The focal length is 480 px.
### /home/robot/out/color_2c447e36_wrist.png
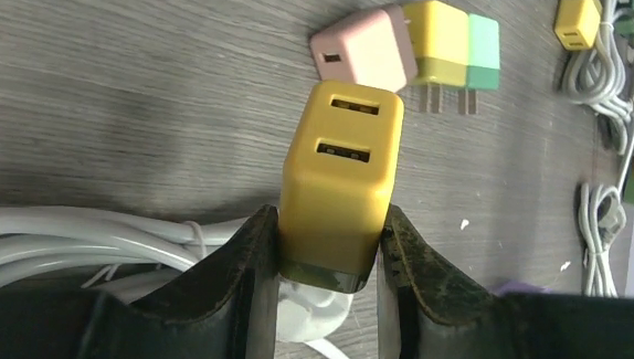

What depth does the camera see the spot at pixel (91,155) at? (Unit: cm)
Estimated at 16.5 centimetres.

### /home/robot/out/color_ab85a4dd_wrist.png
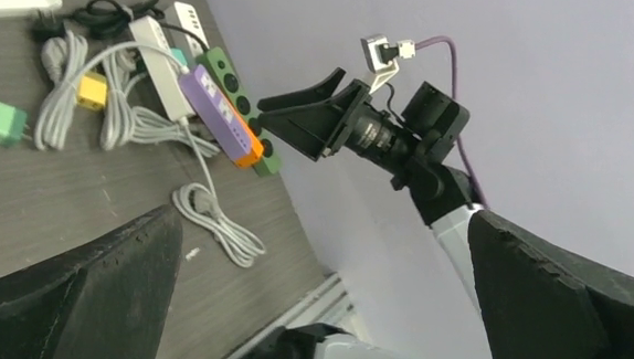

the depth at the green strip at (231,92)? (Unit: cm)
The camera is 83.5 centimetres from the green strip at (231,92).

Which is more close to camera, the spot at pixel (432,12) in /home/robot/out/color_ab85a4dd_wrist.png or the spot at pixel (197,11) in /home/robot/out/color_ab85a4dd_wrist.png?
The spot at pixel (432,12) in /home/robot/out/color_ab85a4dd_wrist.png sits closer.

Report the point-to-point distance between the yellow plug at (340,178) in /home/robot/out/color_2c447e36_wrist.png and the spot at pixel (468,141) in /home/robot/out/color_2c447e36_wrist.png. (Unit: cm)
About 25.6 centimetres apart.

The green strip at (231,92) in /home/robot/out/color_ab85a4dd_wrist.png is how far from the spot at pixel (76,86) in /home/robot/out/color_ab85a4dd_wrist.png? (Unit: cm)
That's roughly 27.3 centimetres.

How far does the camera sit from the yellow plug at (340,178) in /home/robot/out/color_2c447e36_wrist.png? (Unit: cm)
Around 10.5 centimetres.

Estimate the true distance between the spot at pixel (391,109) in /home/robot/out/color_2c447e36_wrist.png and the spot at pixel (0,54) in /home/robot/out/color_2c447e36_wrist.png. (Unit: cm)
It comes to 11.8 centimetres.

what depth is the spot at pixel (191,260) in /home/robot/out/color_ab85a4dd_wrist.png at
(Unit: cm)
That's 70.6 centimetres.

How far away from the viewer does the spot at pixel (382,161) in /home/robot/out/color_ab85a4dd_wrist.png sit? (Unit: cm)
Approximately 57.8 centimetres.

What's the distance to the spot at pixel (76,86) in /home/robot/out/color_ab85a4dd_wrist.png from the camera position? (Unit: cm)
It's about 61.6 centimetres away.

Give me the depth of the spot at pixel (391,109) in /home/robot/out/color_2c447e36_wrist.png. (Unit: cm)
That's 11.8 centimetres.

